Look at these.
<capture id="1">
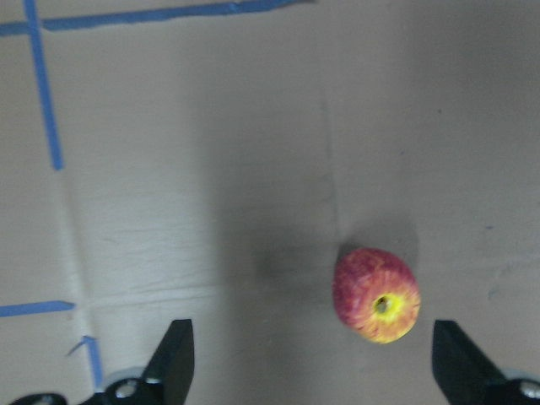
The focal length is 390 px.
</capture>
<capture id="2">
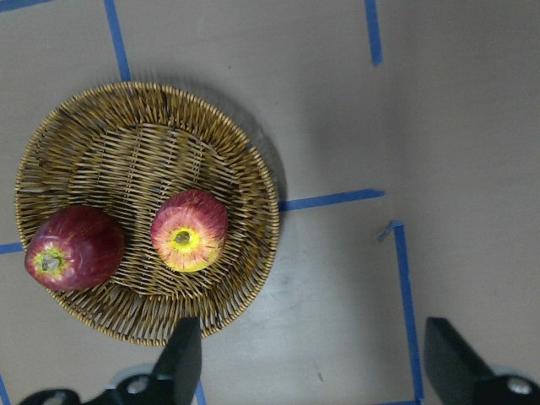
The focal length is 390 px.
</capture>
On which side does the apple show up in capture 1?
Right
